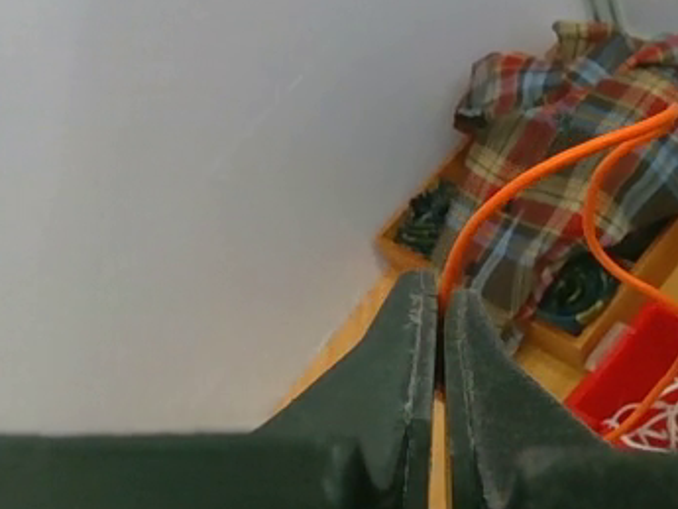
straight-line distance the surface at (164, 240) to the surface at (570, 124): 34.2 cm
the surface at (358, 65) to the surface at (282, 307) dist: 23.5 cm
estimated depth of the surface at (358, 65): 78.0 cm
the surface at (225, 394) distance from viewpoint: 78.9 cm
